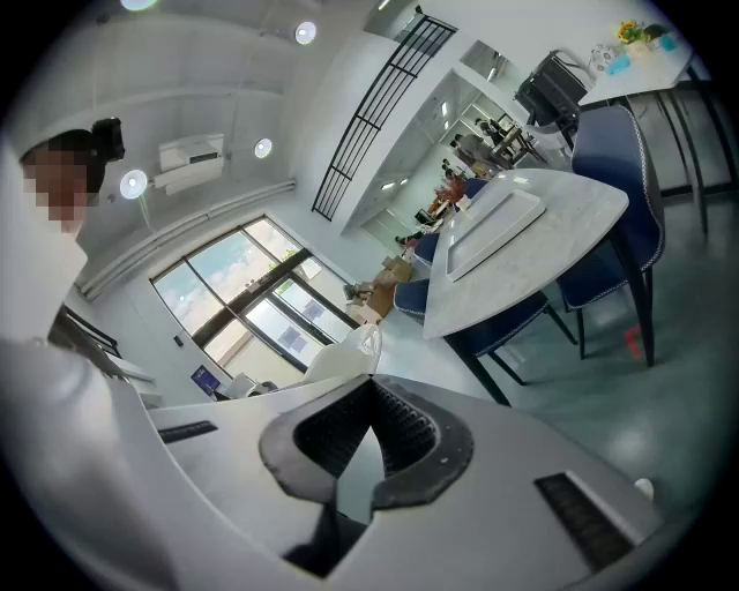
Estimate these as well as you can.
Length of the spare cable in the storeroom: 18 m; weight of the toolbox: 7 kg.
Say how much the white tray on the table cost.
I can't tell the tray's price from a photo.
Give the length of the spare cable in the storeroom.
18 m
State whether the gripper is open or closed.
The gripper is partly open, with a gap between its black jaws, though their tips appear to meet.
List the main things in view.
In view are a gripper, a pale table with a white tray on it, blue chairs, cardboard boxes, large windows, ceiling lights, flowers and some people.
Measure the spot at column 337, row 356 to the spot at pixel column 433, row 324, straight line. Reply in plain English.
approx 0.39 metres
